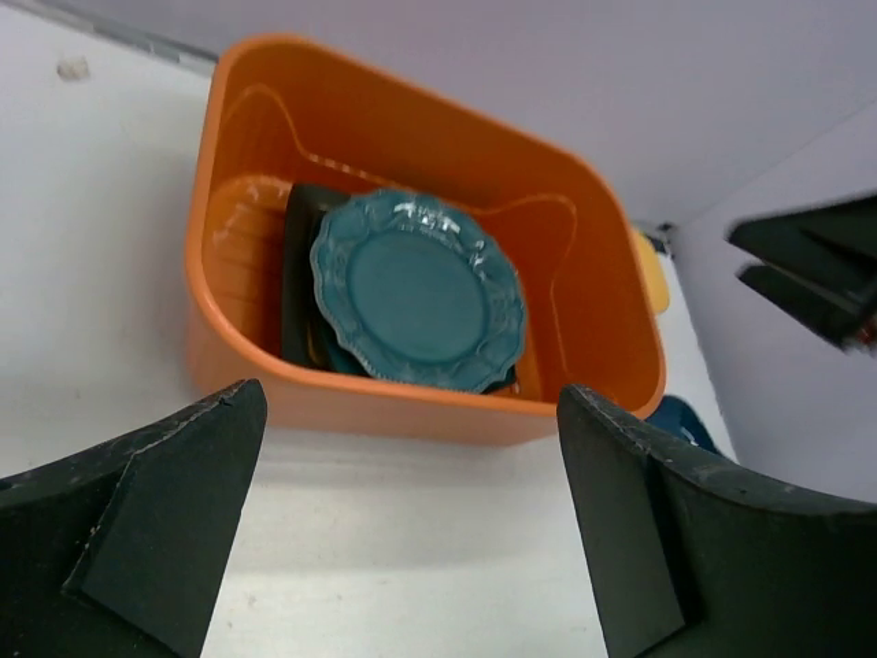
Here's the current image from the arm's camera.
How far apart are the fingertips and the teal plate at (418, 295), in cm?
32.9 centimetres.
